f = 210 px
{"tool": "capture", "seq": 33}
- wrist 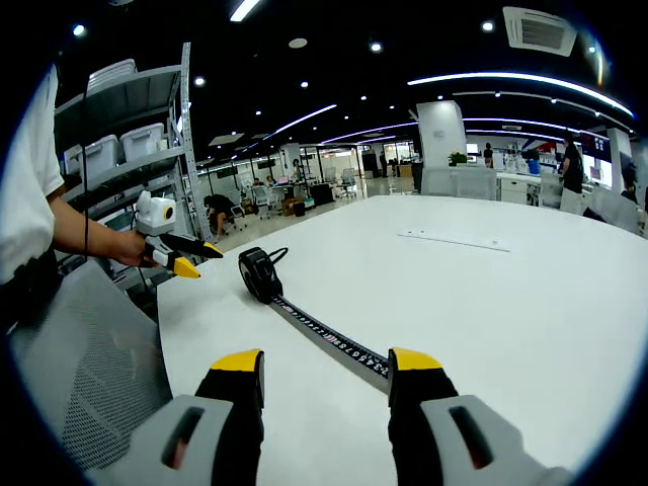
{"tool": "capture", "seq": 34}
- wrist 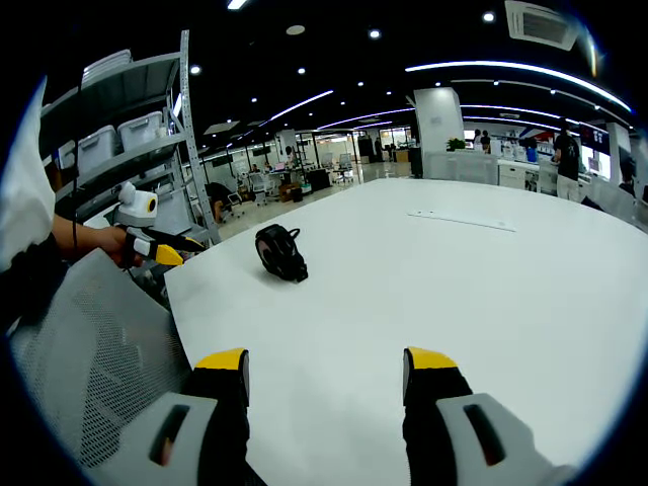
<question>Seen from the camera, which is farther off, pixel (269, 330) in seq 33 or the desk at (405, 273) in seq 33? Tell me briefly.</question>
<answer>It would be the desk at (405, 273) in seq 33.</answer>
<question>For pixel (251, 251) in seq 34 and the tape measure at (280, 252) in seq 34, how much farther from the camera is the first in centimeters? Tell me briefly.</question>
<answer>Just about 17.0 cm.</answer>
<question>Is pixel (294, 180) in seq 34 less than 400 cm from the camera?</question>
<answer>no</answer>
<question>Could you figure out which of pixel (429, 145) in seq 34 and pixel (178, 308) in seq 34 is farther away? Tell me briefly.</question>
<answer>pixel (429, 145) in seq 34</answer>
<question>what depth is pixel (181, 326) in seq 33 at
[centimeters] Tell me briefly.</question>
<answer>29.9 cm or so.</answer>
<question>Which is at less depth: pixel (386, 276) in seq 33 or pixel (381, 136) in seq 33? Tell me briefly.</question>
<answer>Pixel (386, 276) in seq 33 is closer to the camera.</answer>
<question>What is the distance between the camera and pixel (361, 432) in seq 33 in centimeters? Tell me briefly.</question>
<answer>It's roughly 12.7 cm from the lens.</answer>
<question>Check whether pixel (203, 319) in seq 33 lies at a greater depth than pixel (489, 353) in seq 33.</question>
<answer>yes</answer>
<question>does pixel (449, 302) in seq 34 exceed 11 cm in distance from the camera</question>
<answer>yes</answer>
